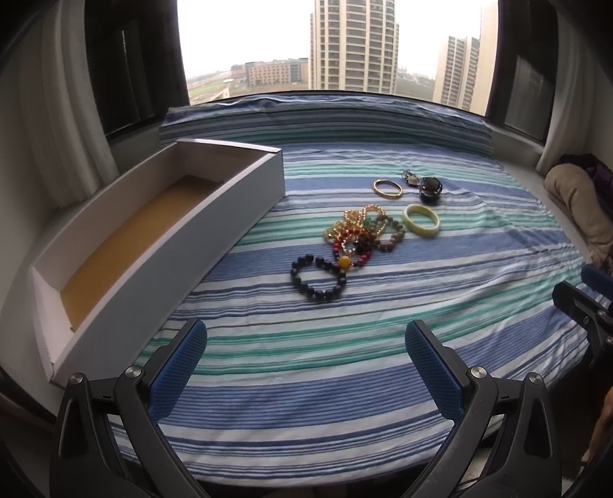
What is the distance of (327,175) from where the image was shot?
524 mm

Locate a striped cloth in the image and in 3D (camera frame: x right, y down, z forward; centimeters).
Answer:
(345, 368), at (4.4, 13.4, 24.2)

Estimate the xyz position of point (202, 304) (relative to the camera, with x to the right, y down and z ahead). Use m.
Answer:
(-0.142, 0.076, 0.297)

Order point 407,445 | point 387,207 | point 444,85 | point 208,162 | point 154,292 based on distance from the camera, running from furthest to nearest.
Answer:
point 444,85 > point 208,162 > point 387,207 > point 154,292 > point 407,445

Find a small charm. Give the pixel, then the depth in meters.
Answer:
(429, 188), 0.476 meters

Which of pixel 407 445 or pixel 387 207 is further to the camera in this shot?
pixel 387 207

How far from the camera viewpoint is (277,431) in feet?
0.625

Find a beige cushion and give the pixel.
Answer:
(575, 206)

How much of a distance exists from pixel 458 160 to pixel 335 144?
41.6 centimetres

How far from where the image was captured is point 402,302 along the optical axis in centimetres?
29.8

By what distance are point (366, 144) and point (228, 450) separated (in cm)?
76.8

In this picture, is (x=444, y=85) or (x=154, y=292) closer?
(x=154, y=292)

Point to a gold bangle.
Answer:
(387, 188)

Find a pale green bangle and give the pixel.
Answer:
(420, 220)

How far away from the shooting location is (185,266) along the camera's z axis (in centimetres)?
29.1

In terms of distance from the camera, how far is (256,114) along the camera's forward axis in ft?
1.979

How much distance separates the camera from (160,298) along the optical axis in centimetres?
26.1

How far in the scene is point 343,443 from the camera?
18.0cm

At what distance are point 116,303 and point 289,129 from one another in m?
0.626

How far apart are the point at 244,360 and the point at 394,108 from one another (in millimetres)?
771

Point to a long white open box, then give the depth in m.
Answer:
(215, 214), 0.313 m

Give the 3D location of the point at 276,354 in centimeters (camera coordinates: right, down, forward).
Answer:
(-3.5, 12.1, 25.4)

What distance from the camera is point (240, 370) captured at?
9.39 inches
